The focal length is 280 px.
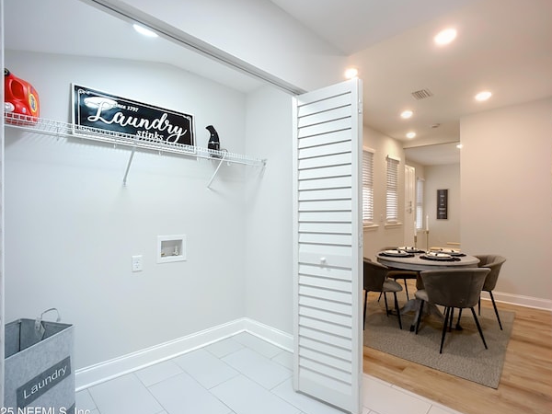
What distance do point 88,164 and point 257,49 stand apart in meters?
1.44

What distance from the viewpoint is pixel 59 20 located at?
1.62 meters

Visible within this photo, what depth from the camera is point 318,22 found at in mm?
1851

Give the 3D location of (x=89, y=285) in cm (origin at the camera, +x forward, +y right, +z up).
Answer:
(201, -134, -57)

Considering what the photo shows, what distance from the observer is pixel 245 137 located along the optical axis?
3079 mm

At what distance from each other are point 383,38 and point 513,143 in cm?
327

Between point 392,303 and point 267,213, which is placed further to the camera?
point 392,303

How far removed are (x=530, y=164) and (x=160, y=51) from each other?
4.66 m

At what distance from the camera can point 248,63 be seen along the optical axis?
5.05 ft

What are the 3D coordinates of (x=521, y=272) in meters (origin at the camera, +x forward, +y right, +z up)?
(3.97, 3.37, -0.91)

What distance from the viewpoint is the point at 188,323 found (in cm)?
256

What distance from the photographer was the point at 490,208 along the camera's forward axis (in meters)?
4.19

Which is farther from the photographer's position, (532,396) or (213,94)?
(213,94)

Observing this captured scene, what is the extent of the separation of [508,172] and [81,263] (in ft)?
16.9

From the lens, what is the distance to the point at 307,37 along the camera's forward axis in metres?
1.90

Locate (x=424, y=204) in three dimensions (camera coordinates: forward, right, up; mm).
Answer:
(9369, 4824, 68)

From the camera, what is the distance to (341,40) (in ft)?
6.71

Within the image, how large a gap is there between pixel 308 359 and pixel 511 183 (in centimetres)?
396

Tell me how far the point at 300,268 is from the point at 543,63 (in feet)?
10.3

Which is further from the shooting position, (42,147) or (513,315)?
(513,315)

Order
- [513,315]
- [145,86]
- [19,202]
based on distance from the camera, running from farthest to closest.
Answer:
[513,315], [145,86], [19,202]

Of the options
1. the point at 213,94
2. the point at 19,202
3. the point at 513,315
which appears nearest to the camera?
the point at 19,202

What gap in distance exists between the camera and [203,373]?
7.20 feet
